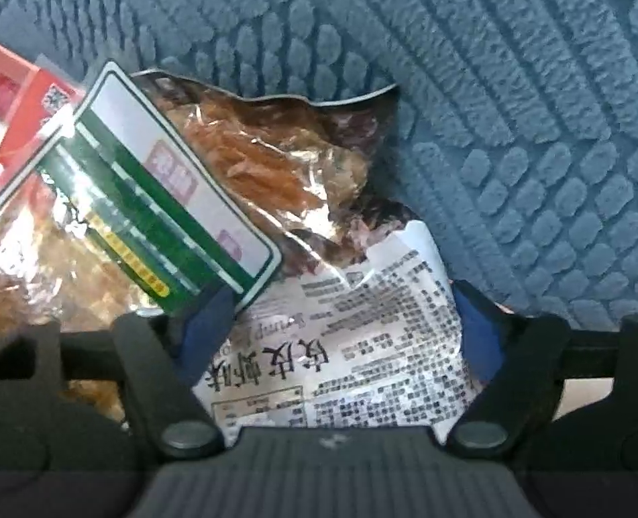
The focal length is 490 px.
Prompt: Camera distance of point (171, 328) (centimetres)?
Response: That's 9.4 centimetres.

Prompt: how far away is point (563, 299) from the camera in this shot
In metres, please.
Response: Somewhere near 0.144 metres.

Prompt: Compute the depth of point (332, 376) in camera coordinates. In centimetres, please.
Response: 14.2 centimetres or so.

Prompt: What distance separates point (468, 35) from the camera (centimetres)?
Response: I'd estimate 9.4 centimetres.

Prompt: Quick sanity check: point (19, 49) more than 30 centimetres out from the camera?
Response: No

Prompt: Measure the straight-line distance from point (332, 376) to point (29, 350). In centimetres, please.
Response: About 8.6 centimetres, straight-line.

